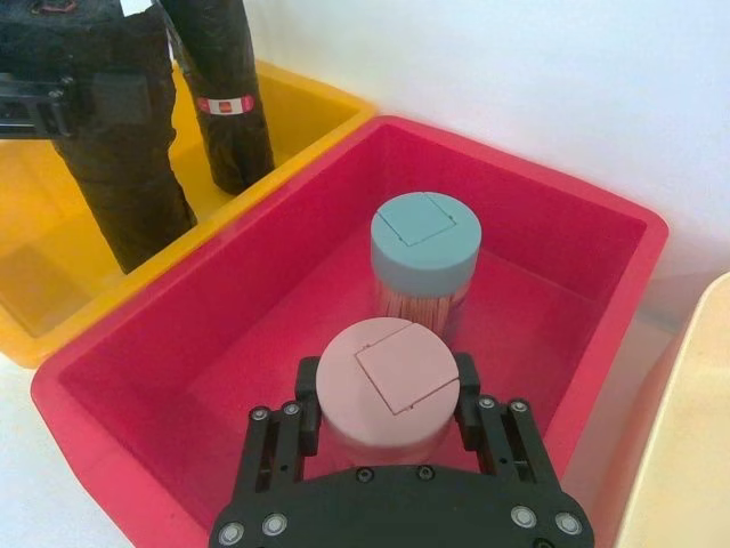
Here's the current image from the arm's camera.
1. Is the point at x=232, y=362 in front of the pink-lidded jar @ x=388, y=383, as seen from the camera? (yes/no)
No
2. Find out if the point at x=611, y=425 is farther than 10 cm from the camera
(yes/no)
Yes
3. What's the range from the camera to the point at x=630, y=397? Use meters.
0.236 m
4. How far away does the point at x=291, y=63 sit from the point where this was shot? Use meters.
0.332 m
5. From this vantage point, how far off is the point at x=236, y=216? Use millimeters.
229 mm
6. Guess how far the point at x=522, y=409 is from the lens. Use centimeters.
14.1 cm
